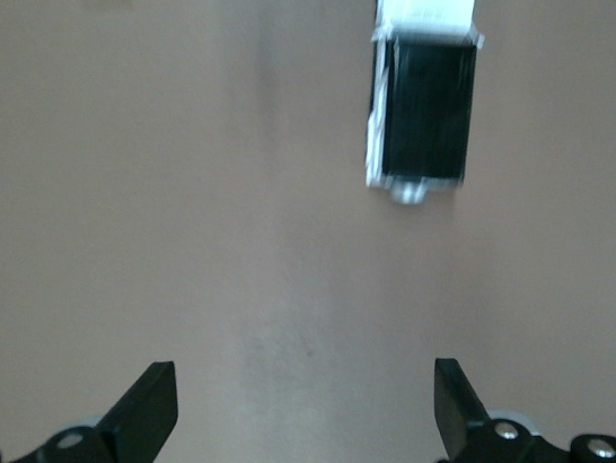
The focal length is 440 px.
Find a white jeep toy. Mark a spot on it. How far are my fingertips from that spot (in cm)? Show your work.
Where the fingertips would meet: at (307, 369), depth ~ 16.4 cm
White jeep toy: at (422, 97), depth ~ 21.6 cm
Ahead = object depth - fingertip depth = 21.6 - 16.4 = 5.2 cm
Right of the fingertips ~ 5.3 cm
Down from the fingertips ~ -11.4 cm
Distance = sqrt(ahead**2 + right**2 + down**2) = sqrt(5.2**2 + 5.3**2 + (-11.4)**2) = 13.6 cm
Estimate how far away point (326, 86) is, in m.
0.260
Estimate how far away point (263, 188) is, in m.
0.271
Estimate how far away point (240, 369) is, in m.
0.293
